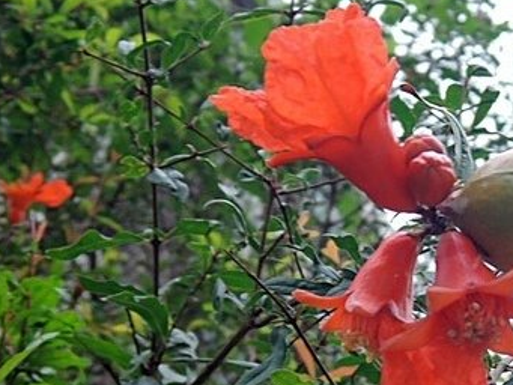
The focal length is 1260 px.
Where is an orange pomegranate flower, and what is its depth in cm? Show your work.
Position in the image: (331, 107)
Opposite edges: (267, 42), (437, 203)
Apparent size = sqrt((437 - 267)^2 + (203 - 42)^2) = 234 px
Actual size: about 4.9 cm
Distance from the camera = focal length * actual size / apparent size = 1260 * 4.9 / 234 = 26.4 cm
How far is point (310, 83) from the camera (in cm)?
26.0
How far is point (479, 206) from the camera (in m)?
0.266
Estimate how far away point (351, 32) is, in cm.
25.6
